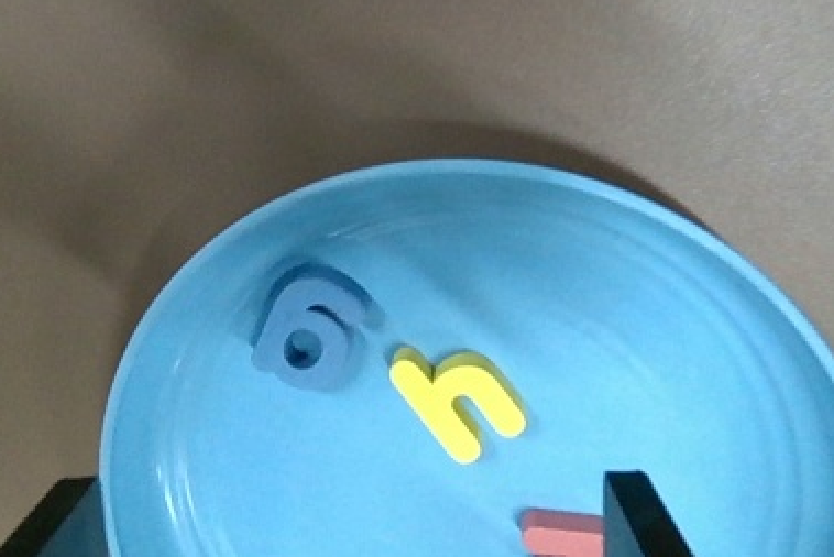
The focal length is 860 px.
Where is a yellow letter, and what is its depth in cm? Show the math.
Location: (467, 375)
Endpoints: (424, 419), (492, 364)
Apparent size = √((492 − 424)² + (419 − 364)²) = 87 px
Real size ≈ 2.3 cm
Distance = focal length × real size ÷ apparent size = 860 × 2.3 ÷ 87 = 22.7 cm
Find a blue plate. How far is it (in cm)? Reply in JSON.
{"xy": [262, 496], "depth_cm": 24.1}
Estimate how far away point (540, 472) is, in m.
0.228
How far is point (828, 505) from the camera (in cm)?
20.8
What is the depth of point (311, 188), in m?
0.195
